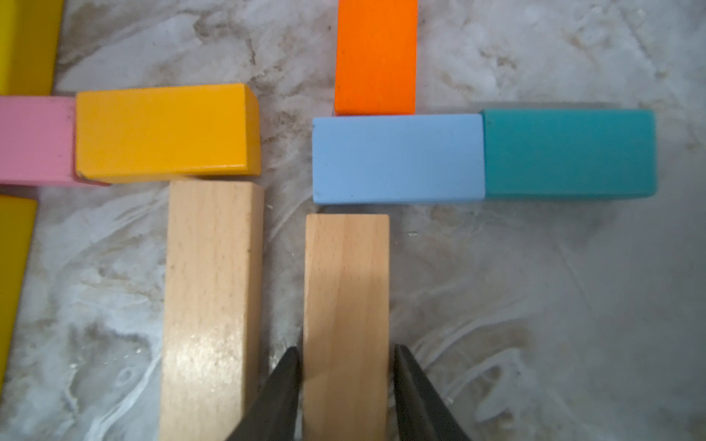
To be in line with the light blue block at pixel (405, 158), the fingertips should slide 0.019m to the right.
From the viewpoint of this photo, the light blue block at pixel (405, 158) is 0.085m away.
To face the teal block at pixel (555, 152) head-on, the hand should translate 0.072m to the right and 0.069m up.
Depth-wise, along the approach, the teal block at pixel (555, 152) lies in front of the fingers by 0.025m.
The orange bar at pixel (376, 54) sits 0.106m from the gripper's fingertips.
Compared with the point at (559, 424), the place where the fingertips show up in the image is higher.
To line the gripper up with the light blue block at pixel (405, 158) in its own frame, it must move 0.067m up.
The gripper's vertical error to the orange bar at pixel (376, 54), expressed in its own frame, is 0.097m up.
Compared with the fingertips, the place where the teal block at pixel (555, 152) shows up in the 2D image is higher.
